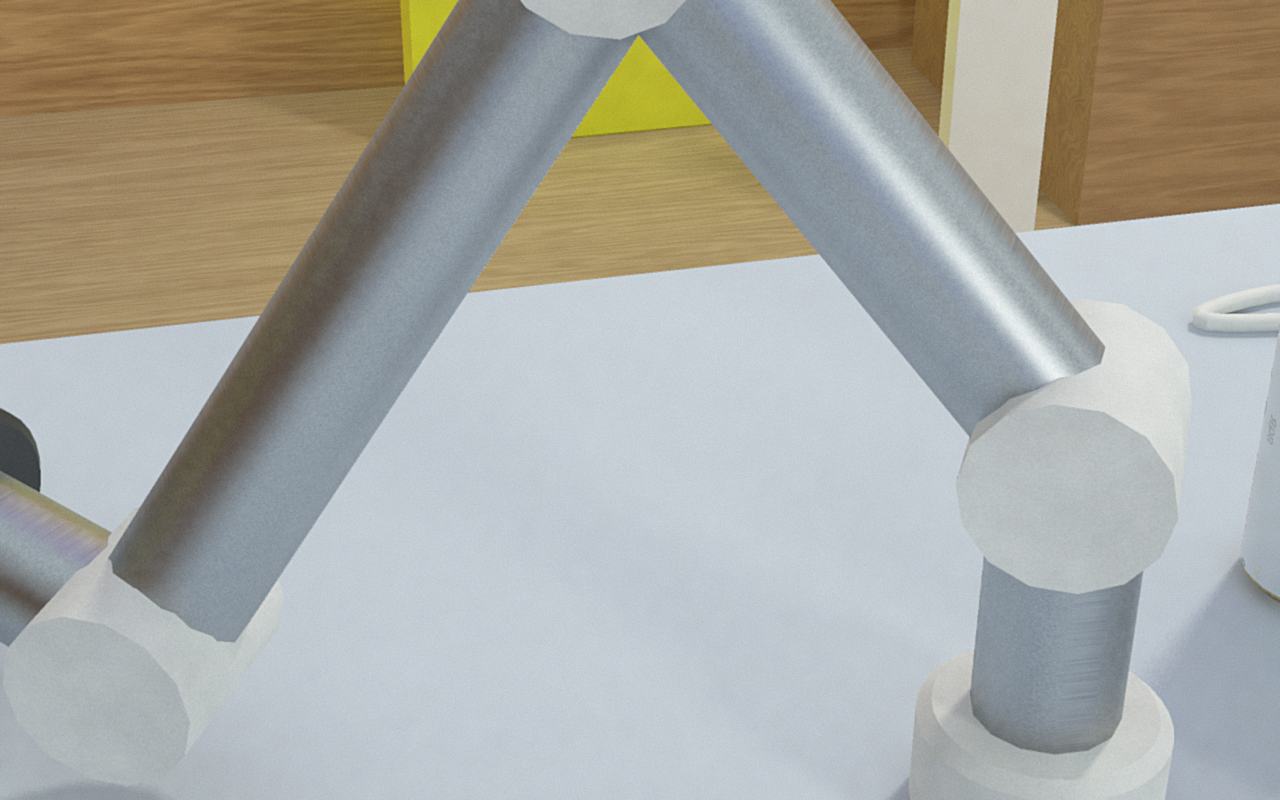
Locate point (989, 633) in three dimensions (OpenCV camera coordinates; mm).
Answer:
(90, 60, 541)

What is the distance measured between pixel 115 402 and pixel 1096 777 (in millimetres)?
399

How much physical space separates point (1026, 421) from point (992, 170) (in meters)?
2.087

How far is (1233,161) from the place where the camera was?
105.32 inches

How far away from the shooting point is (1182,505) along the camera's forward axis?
0.713 meters

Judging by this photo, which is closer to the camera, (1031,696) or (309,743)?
(1031,696)

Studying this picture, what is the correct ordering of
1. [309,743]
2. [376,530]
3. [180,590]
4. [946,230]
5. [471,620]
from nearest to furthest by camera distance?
[946,230] < [180,590] < [309,743] < [471,620] < [376,530]

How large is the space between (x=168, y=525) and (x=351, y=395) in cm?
5.9

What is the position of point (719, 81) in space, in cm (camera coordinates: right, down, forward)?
(1.8, -7.2, 48.0)

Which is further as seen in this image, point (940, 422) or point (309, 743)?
point (940, 422)

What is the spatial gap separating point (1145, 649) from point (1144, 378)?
163mm

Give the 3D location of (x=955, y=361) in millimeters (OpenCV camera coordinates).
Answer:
(74, -9, 497)

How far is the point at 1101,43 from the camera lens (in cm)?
254.5

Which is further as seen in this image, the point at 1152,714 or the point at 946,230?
the point at 1152,714

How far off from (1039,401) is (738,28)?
11.1 cm

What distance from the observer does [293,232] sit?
8.689ft

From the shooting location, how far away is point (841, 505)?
0.712 meters

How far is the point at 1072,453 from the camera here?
49.1cm

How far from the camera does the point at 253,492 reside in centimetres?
51.7

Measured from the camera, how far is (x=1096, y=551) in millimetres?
501

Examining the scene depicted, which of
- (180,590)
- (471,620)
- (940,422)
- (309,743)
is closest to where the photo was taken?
(180,590)

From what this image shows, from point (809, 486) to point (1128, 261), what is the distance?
22.8 cm

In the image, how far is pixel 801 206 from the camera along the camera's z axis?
1.610 ft
